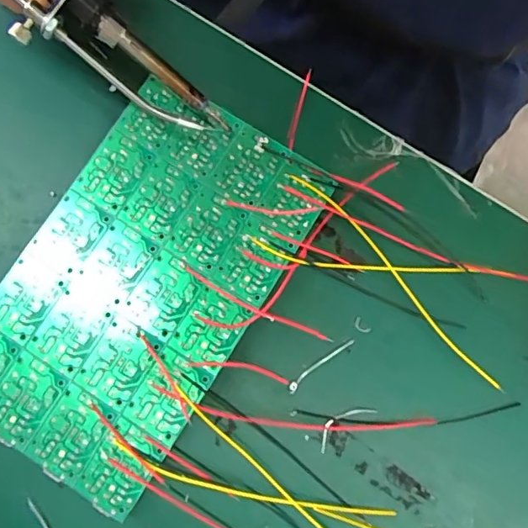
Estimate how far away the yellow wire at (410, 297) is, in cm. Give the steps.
Edges: (310, 184), (499, 390)
Physical size: about 12.7 cm
Apparent size = sqrt((499 - 310)^2 + (390 - 184)^2) = 280 px
Focal length: about 530 px
Depth = focal length * physical size / apparent size = 530 * 12.7 / 280 = 24.0 cm
